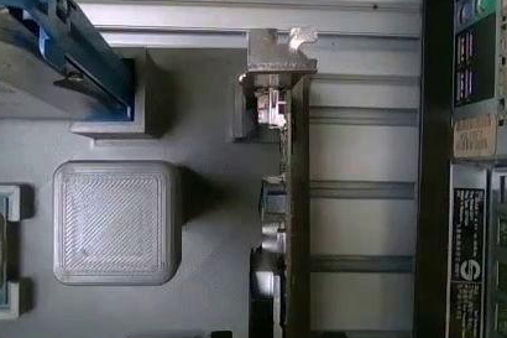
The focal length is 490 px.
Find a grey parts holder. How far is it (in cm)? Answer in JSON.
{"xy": [115, 208], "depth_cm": 11.0}
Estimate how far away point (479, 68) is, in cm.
21.8
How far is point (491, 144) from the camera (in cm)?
20.5
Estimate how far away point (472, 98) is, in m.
0.22
